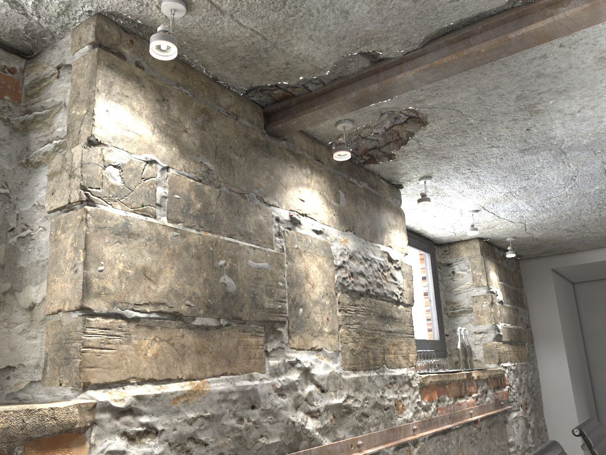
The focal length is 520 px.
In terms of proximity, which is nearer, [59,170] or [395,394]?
[59,170]

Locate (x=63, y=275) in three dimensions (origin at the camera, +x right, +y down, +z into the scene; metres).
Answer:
(-0.62, 0.12, 1.35)

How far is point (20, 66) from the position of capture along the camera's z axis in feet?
5.47

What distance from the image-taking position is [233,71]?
186 centimetres

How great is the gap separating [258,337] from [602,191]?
2701 millimetres

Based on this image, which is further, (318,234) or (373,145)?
(373,145)

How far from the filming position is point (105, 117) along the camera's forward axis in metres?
1.46

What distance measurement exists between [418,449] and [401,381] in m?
0.36

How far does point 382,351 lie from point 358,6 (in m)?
1.61

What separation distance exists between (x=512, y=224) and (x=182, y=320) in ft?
10.7

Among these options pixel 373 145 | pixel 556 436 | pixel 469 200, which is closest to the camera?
pixel 373 145

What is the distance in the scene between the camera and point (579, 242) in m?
4.86

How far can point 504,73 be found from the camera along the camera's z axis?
6.43ft

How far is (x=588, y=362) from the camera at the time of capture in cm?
618

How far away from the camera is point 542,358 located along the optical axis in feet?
17.2

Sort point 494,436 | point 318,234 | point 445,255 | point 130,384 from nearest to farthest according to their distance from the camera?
point 130,384 < point 318,234 < point 494,436 < point 445,255

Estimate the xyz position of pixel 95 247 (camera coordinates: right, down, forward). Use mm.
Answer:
(-532, 51, 1345)

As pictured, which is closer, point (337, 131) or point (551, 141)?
point (337, 131)

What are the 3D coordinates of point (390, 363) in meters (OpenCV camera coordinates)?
(0.44, 0.67, 2.60)

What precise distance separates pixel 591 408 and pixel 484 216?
339 centimetres

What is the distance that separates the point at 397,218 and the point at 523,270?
10.1ft

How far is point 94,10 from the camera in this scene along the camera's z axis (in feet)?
4.99

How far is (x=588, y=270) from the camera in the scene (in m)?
5.60
